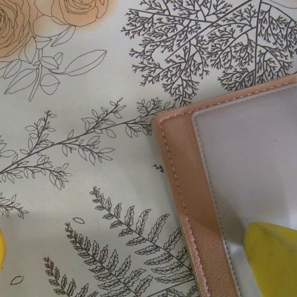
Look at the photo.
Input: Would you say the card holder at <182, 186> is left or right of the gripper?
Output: Right
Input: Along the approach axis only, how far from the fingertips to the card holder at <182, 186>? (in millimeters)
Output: 14 millimeters
